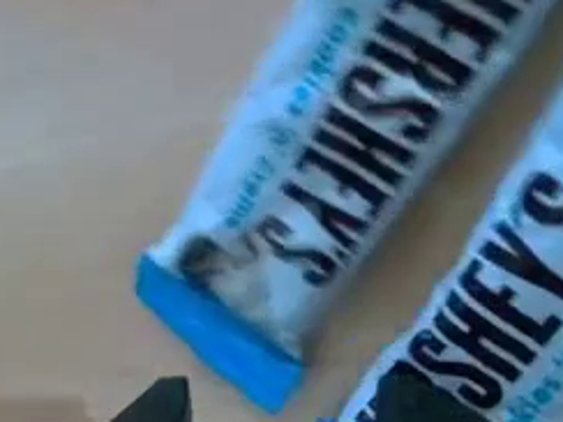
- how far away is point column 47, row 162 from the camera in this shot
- Depth: 138mm.
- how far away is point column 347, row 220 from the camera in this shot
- Depth: 110mm.
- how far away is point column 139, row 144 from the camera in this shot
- Depth: 130mm.
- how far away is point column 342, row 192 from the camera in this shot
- Depth: 109mm.
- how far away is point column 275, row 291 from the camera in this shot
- Depth: 119mm.
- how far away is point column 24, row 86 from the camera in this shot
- Depth: 135mm.
